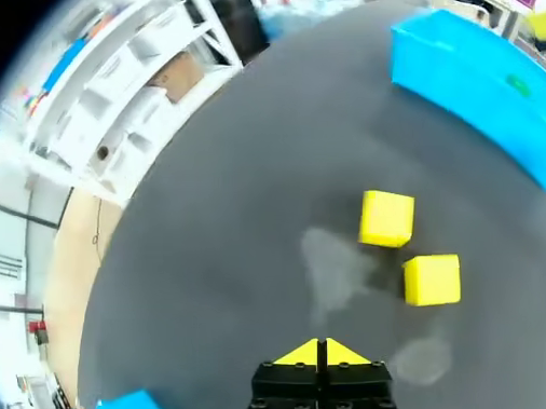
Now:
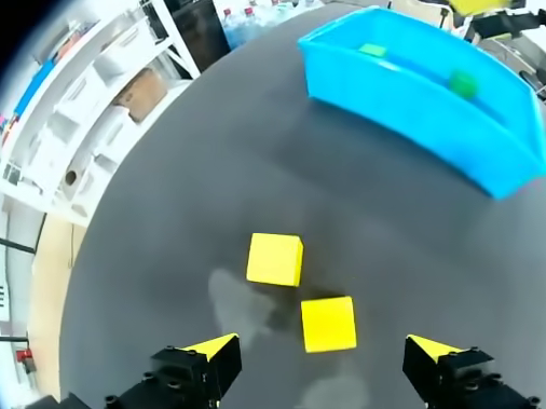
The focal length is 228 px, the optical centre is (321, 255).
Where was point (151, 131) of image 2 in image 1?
[220, 96]
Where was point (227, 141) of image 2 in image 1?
[315, 111]
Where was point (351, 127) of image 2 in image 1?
[431, 114]
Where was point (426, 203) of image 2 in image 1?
[496, 186]
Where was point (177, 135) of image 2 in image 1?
[255, 101]
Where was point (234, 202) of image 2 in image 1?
[331, 165]
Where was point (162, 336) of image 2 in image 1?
[236, 299]
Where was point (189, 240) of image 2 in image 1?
[279, 198]
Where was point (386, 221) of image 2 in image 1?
[468, 197]
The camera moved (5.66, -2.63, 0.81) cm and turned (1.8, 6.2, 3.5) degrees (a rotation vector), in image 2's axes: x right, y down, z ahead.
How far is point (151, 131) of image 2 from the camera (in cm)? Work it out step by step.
Match in image 1: (220, 96)
Lens distortion: too large to triangulate
Depth by eye ≈ 19.9 cm
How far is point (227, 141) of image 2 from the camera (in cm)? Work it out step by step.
Match in image 1: (315, 111)
Lens distortion: too large to triangulate
Depth by eye ≈ 18.9 cm
